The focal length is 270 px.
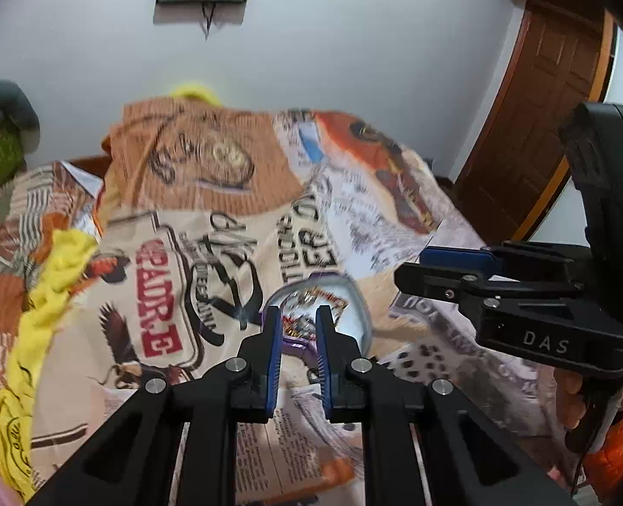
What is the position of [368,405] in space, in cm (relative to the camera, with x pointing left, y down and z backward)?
(-1.6, 4.3, -6.4)

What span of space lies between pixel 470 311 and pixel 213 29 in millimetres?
1326

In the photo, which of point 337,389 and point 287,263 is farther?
point 287,263

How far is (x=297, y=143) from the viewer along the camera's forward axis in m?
0.634

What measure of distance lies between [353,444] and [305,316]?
0.403ft

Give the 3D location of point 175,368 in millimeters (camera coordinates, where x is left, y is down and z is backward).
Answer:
(114, 99, -187)

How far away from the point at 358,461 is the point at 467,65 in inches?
83.85

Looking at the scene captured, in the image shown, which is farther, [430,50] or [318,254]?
[430,50]

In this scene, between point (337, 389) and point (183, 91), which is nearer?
point (337, 389)

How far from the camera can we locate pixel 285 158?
57.8 cm

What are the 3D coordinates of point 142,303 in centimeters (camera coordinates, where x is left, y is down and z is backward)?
(15.2, 4.7, -20.0)

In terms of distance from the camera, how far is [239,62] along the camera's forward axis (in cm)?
96.5

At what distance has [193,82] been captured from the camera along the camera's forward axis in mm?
955

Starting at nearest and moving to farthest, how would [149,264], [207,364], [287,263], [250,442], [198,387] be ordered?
[198,387] → [250,442] → [207,364] → [149,264] → [287,263]

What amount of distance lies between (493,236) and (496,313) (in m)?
2.060

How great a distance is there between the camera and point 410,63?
3.933 ft

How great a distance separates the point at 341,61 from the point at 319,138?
846 millimetres

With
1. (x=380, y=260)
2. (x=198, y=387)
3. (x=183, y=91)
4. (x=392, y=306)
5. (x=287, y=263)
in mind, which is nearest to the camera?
(x=198, y=387)

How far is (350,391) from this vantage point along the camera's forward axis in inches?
2.84

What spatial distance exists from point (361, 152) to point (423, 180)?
16.9cm

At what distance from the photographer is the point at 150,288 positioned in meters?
0.214

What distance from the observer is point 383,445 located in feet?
0.160

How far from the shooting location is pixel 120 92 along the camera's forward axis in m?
0.817
